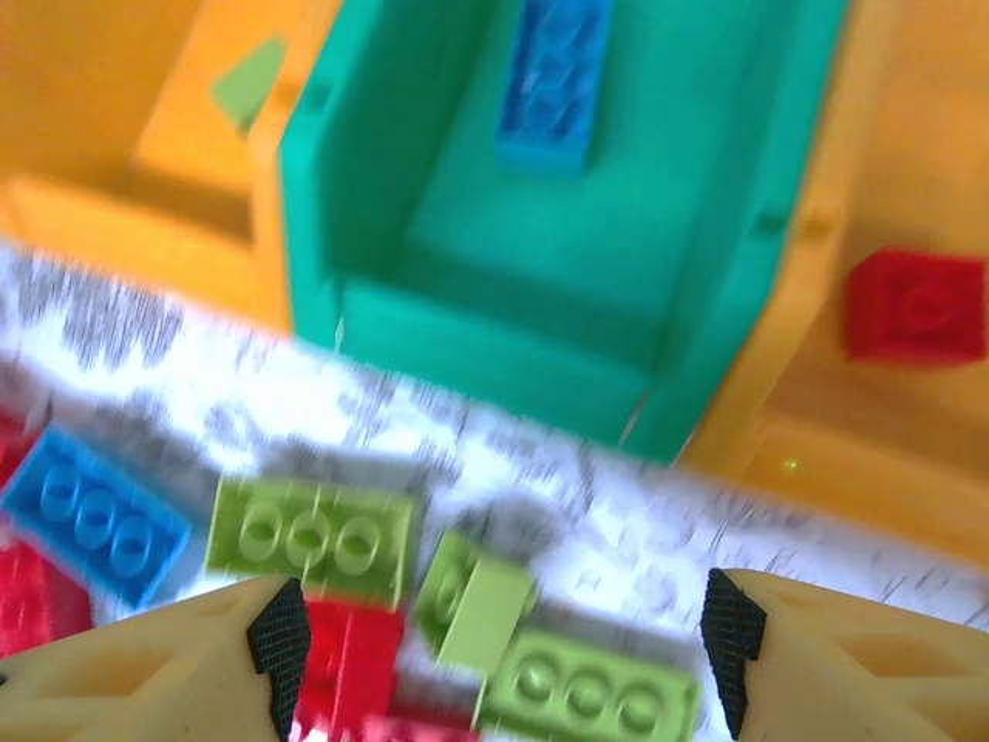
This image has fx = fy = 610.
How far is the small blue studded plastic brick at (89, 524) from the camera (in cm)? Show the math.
Physical size: about 3.4 cm
Edge pixels: (62, 564), (124, 474)
Apparent size = sqrt((124 - 62)^2 + (564 - 474)^2) = 109 px
Distance from the camera = focal length * physical size / apparent size = 610 * 3.4 / 109 = 19.0 cm
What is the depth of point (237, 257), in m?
0.182
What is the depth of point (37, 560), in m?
0.198
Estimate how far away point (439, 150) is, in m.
0.225
